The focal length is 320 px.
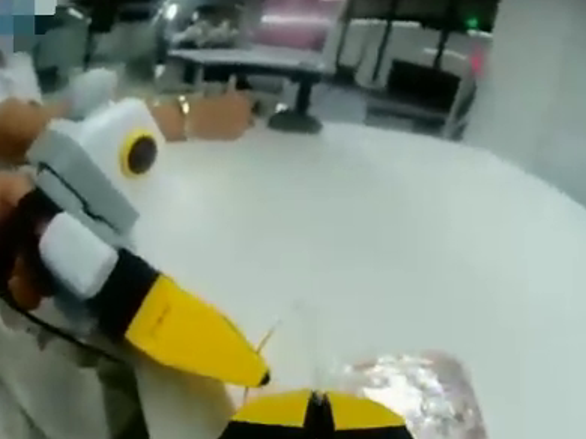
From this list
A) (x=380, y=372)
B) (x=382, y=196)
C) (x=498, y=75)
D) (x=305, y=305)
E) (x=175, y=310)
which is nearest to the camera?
(x=175, y=310)

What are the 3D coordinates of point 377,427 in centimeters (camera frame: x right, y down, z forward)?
(2.3, 5.8, 7.2)

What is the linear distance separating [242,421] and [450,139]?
3.111 m

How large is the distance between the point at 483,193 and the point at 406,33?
3726 mm

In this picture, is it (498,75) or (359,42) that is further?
(359,42)

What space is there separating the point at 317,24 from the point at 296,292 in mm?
589

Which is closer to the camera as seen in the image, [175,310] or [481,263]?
[175,310]

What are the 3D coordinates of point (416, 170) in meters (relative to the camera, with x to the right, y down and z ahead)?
(0.214, -0.088, 0.521)

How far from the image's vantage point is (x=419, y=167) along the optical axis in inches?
21.28

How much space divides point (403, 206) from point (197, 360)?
1.043 ft

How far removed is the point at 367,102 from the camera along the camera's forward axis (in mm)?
2175

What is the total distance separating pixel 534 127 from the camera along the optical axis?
208.0 cm

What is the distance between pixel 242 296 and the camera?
19.1 cm

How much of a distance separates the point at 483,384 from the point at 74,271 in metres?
0.217

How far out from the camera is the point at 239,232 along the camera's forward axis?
25.7 centimetres

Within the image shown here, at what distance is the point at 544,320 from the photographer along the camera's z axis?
20.6cm

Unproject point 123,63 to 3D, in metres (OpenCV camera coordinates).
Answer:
(-2.162, -2.016, 3.291)

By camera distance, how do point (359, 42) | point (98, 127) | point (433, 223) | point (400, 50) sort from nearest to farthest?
1. point (98, 127)
2. point (433, 223)
3. point (400, 50)
4. point (359, 42)

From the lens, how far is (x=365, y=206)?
341 millimetres

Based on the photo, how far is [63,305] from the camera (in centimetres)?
11.6

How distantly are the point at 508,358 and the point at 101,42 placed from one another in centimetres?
451.6

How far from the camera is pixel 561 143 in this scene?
1.921m
